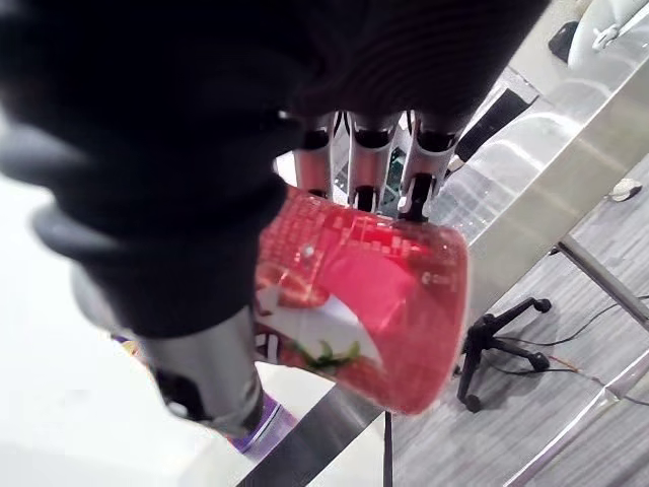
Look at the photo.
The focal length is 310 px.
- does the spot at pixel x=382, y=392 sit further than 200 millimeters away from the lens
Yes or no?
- no
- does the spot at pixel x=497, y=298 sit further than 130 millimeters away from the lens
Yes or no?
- yes
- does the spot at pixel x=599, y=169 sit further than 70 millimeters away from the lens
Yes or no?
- yes
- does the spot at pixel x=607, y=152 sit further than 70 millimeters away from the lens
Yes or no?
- yes
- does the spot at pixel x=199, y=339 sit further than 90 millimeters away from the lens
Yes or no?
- no
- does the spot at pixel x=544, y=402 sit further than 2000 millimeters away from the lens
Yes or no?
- no
